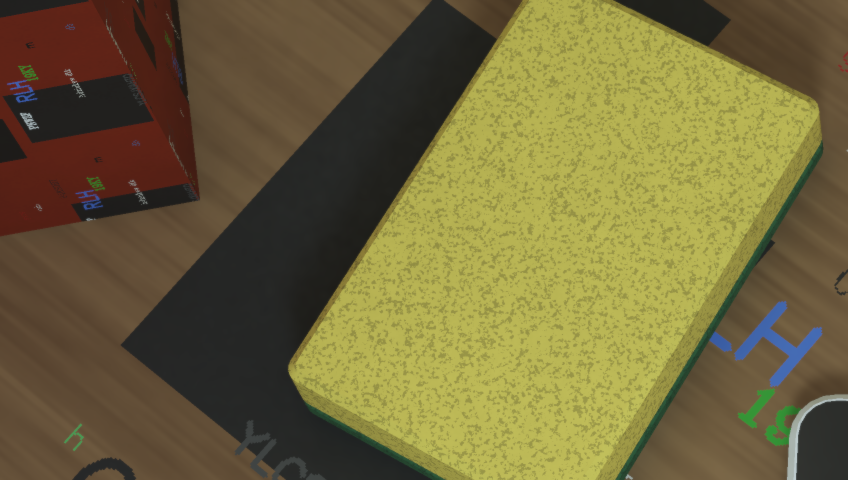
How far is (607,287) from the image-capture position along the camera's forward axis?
75.8 centimetres

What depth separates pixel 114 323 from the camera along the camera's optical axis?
799 millimetres

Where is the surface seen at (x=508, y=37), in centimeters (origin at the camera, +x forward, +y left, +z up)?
(78.4, -1.9, 4.5)

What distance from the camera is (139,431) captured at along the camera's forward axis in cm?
78.8

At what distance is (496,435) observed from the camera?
29.49 inches

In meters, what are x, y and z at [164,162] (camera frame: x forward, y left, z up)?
(0.785, 0.058, 0.017)

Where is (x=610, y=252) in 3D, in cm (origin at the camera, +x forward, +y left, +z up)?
(76.1, -4.0, -0.3)

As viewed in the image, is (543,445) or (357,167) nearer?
(543,445)

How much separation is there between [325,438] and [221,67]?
96mm

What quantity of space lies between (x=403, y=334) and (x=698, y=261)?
0.066 meters

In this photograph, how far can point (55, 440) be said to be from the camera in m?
0.791

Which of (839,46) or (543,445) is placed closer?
(543,445)

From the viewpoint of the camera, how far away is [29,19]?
71.3 centimetres

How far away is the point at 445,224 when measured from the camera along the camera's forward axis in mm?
769

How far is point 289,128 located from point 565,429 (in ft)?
0.362

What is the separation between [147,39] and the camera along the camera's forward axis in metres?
0.772

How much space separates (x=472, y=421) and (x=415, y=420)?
12 millimetres

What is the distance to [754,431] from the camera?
2.516 feet

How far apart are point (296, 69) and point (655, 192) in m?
0.100

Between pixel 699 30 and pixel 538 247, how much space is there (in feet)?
0.246
